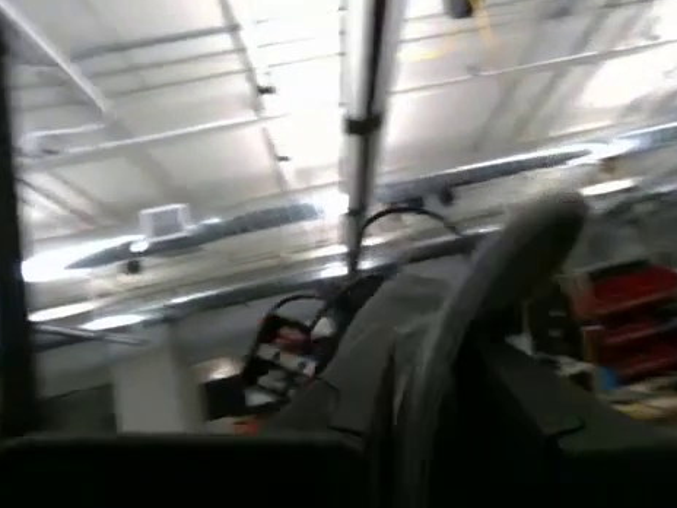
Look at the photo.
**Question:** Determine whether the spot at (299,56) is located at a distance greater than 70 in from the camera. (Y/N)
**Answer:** Y

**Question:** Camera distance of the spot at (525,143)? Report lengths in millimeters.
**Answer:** Approximately 4528 mm.

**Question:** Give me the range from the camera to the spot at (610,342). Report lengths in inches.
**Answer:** Depth: 201.4 in.

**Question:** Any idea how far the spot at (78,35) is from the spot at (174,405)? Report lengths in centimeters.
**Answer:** It's about 398.5 cm.

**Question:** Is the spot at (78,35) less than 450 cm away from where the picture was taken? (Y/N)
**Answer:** Y

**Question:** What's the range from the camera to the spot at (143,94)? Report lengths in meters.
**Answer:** Estimated at 3.057 m.

